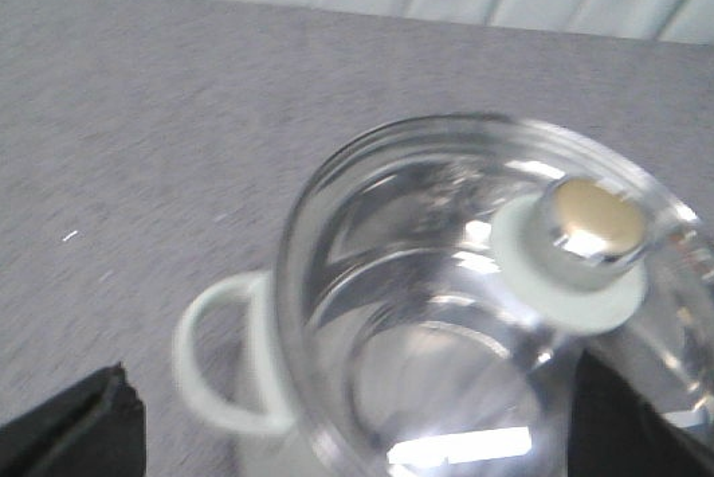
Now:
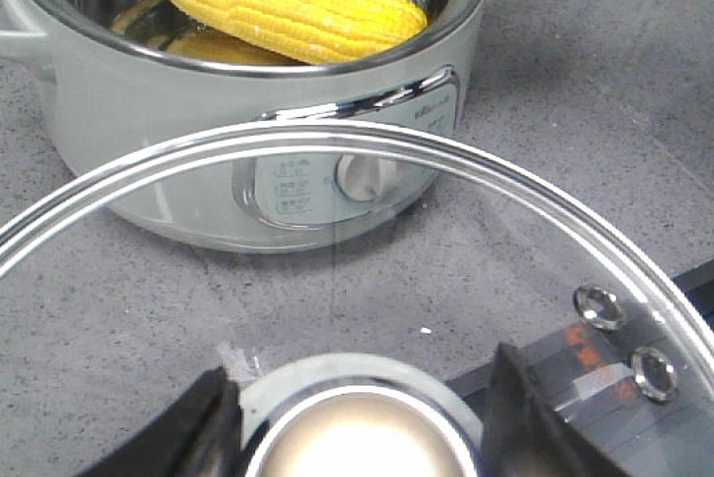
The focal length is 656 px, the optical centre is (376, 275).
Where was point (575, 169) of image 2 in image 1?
out of view
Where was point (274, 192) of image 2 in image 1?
out of view
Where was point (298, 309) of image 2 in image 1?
out of view
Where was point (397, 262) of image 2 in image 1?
out of view
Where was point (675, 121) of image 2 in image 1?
out of view
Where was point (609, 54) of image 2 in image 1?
out of view
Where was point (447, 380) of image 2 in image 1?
out of view
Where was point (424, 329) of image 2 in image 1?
out of view
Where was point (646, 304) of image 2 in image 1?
out of view
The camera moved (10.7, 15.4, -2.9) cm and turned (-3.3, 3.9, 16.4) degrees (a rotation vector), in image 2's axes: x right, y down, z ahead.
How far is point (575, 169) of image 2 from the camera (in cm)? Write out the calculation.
Same point in image 1: out of view, so can't triangulate
Estimated depth: about 45.7 cm
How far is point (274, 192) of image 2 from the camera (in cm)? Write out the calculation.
Same point in image 1: out of view, so can't triangulate
Estimated depth: about 31.0 cm
